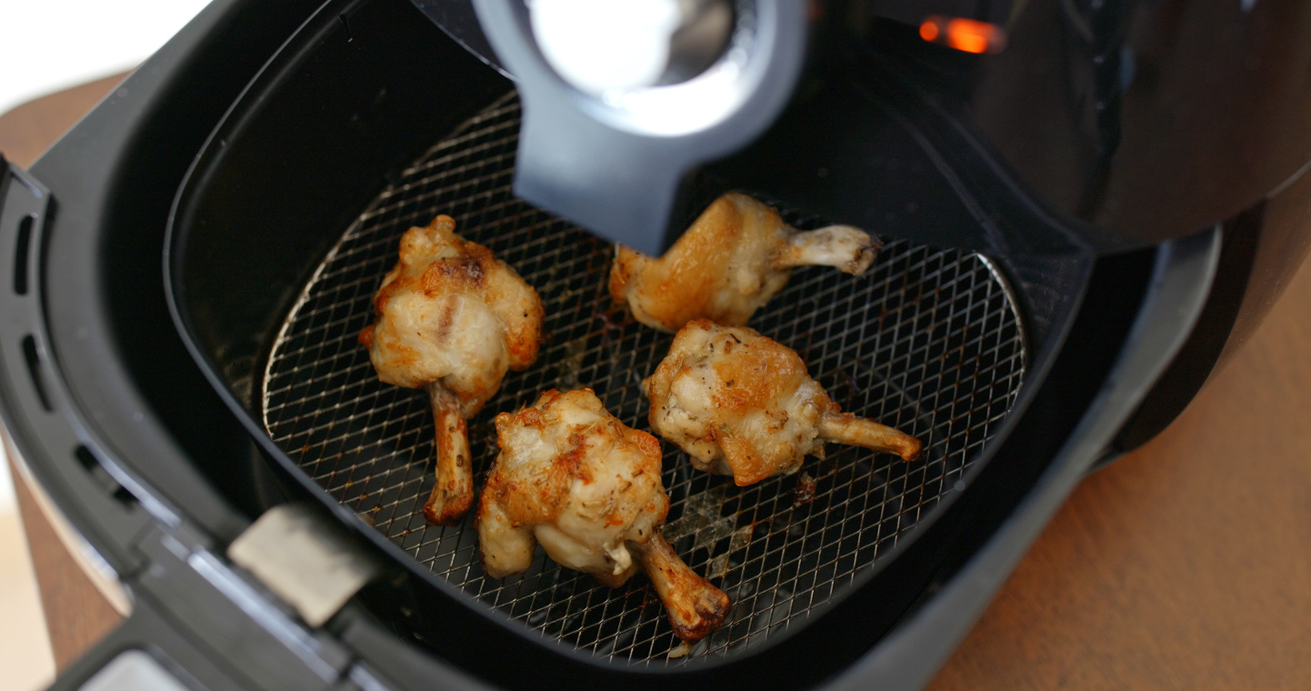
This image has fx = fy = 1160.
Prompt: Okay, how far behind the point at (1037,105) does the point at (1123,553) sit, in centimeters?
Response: roughly 11.3 cm

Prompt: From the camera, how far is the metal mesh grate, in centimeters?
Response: roughly 30.6 cm

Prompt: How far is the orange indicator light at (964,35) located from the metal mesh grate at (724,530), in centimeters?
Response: roughly 14.4 cm

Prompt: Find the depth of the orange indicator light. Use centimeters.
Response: roughly 21.9 cm

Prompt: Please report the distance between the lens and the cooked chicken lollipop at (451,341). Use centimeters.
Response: roughly 30.3 cm

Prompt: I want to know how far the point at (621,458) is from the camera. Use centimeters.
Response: roughly 28.0 cm

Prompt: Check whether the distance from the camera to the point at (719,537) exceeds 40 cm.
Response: no

